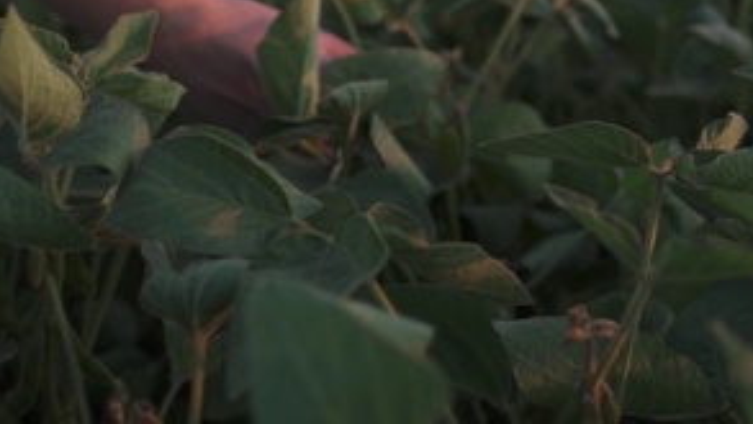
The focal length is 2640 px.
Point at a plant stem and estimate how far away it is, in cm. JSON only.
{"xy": [638, 289], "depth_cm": 130.6}
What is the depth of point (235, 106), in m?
1.769
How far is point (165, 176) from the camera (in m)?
1.363
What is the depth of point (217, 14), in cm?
174.9
